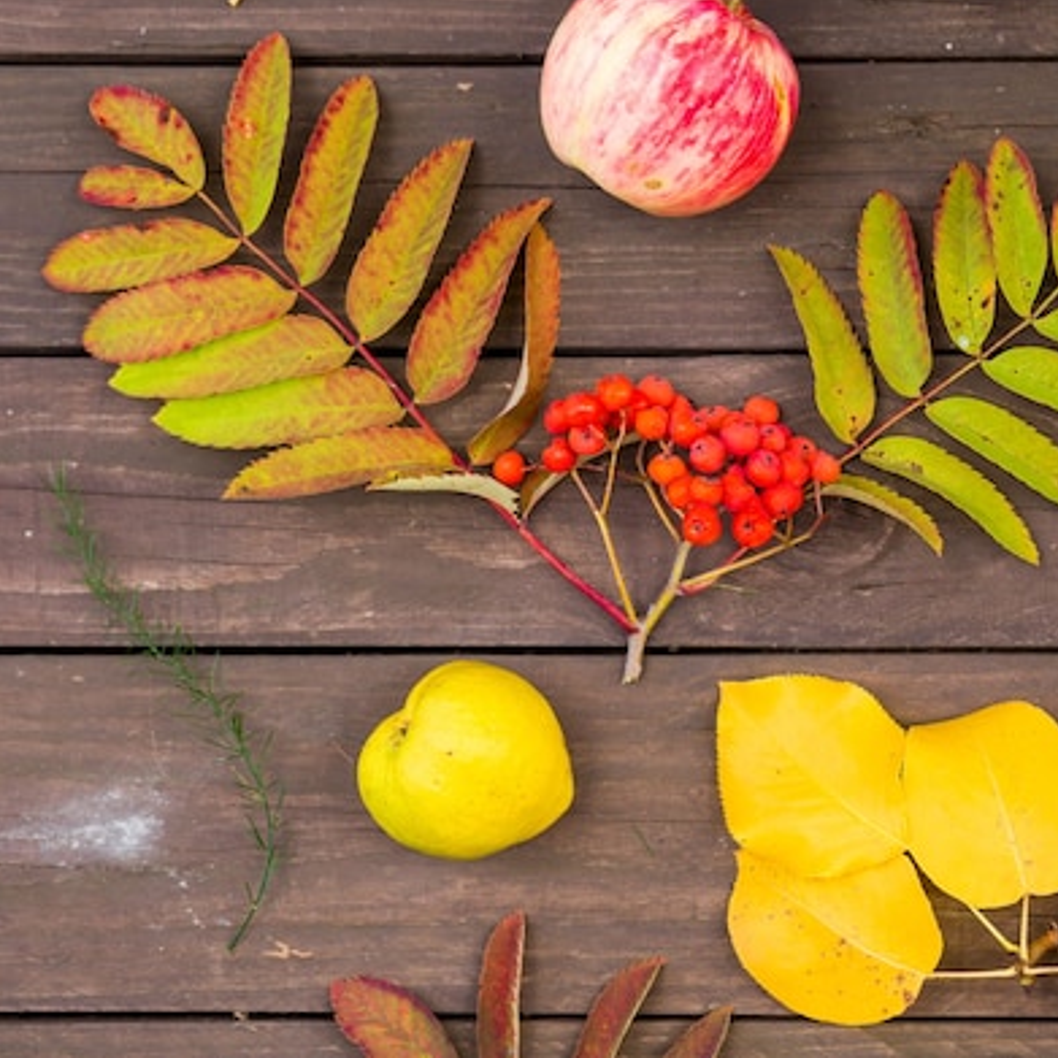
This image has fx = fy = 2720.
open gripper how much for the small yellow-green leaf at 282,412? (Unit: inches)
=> Roughly 0.6 inches.
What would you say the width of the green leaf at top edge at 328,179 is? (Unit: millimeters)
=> Something like 15 millimeters.
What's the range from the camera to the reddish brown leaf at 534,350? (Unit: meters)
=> Its depth is about 0.713 meters.
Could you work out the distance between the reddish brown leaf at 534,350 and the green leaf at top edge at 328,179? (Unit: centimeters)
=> Somewhere around 7.0 centimeters.
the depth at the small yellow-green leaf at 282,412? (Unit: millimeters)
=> Close to 711 millimeters.
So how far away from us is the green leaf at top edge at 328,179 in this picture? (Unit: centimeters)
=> That's 71.3 centimeters.
